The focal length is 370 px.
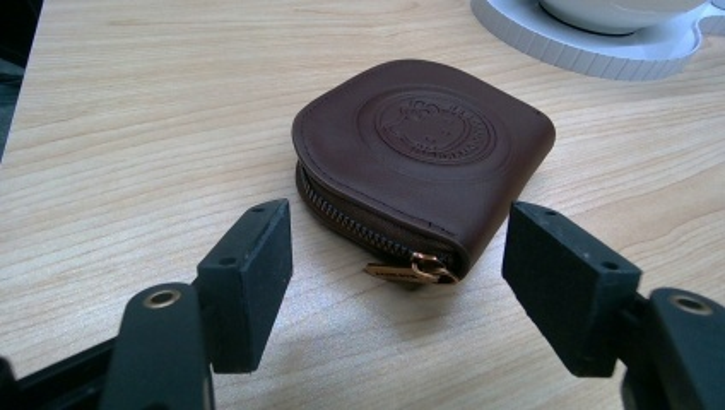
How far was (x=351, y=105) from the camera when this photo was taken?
149 millimetres

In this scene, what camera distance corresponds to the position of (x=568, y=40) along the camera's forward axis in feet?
0.81

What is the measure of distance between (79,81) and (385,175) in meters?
0.17

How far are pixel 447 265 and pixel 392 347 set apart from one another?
0.03 m

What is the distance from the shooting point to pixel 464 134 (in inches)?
5.74

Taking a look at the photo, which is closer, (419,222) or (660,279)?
(419,222)

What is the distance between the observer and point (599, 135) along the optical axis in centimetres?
20.7

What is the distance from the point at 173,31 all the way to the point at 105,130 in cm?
9.5

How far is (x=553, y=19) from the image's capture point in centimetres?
26.5

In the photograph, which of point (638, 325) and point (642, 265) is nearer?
point (638, 325)

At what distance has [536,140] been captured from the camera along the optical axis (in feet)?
0.50

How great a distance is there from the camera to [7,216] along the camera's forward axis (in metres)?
0.14

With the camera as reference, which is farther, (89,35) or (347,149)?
(89,35)

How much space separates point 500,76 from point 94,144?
226mm

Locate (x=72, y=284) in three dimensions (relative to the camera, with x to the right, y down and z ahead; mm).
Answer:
(-97, 27, 124)

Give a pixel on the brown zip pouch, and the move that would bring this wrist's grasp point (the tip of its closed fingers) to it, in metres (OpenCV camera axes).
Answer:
(423,149), offset (0.013, -0.028, 0.023)

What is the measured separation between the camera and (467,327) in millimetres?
129

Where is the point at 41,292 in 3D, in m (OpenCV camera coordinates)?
(-0.105, 0.029, 0.121)
